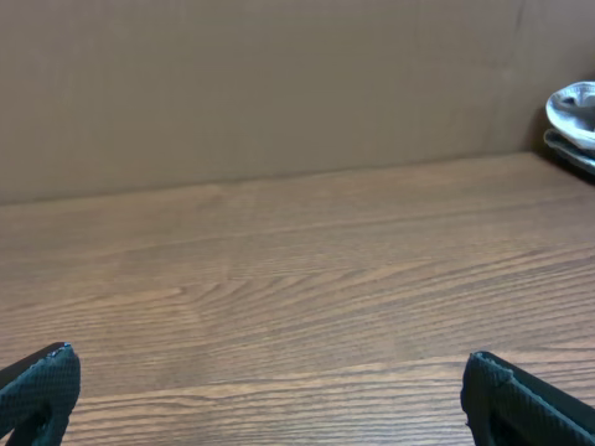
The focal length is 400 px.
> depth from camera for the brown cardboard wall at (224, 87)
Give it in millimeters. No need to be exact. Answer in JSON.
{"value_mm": 545}
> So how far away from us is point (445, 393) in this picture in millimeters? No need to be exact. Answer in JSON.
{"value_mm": 283}
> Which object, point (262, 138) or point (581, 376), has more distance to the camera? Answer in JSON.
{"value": "point (262, 138)"}
